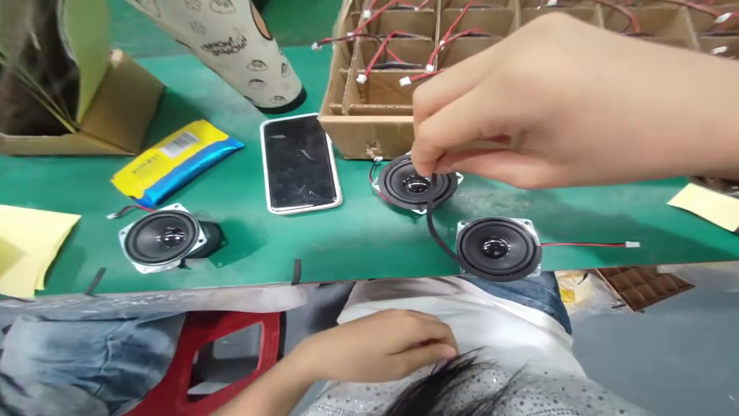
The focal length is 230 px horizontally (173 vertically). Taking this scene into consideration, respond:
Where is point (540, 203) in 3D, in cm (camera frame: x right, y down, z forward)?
(17.1, -0.7, 20.9)

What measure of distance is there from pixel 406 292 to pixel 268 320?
76.7cm

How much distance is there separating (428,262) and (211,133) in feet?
1.00

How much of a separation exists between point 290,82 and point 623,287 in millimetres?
1230

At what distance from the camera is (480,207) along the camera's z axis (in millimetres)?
219

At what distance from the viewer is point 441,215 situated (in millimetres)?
225

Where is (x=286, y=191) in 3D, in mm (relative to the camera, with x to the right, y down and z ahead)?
(-80, -21, 257)

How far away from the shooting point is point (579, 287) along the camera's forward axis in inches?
24.33

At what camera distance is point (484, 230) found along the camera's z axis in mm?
184

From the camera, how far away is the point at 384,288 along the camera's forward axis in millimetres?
347

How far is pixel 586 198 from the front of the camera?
0.652 feet

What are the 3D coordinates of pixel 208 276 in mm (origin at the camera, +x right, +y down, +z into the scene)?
(-154, 91, 258)

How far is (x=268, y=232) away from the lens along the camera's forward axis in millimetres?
260

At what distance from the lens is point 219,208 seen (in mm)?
284

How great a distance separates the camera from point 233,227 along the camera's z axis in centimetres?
27.2
